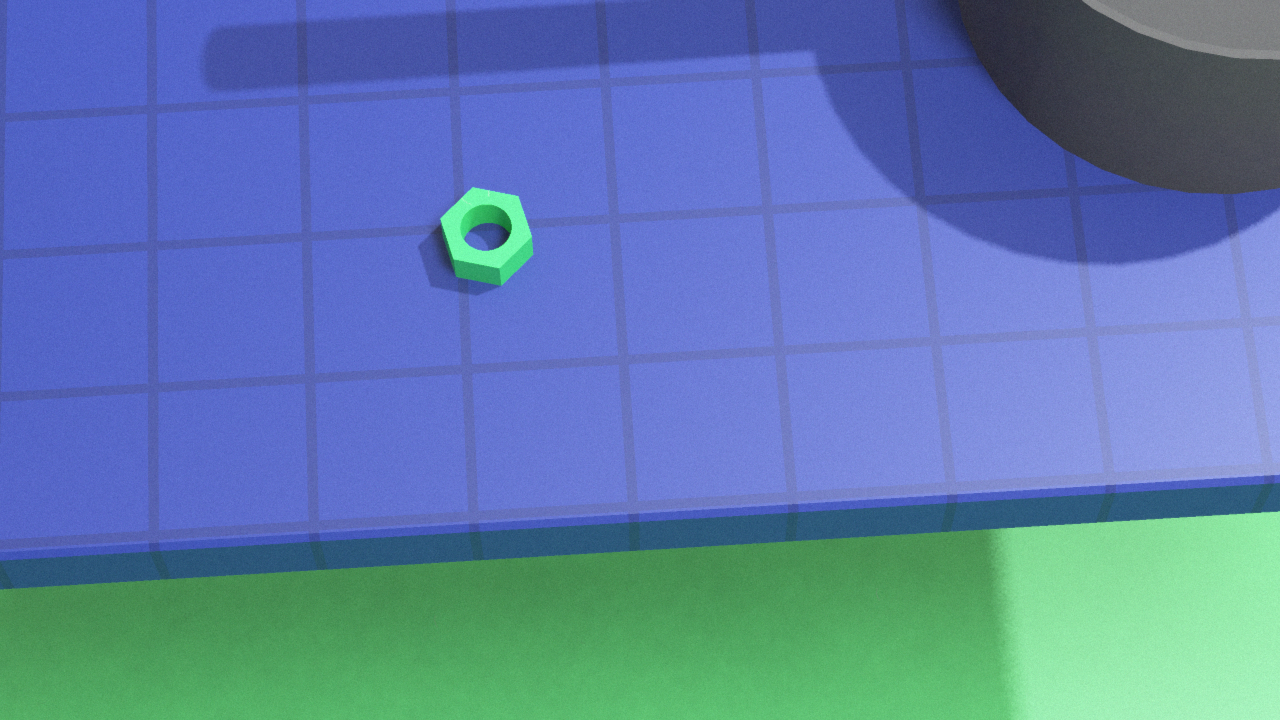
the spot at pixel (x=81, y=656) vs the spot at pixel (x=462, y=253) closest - The spot at pixel (x=462, y=253).
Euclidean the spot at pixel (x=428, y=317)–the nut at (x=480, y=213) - 3.7 cm.
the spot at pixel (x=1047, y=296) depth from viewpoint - 103.8 cm.
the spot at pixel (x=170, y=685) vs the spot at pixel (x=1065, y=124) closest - The spot at pixel (x=1065, y=124).
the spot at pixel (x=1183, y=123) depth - 100.9 cm.
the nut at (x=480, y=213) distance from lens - 104.3 cm.
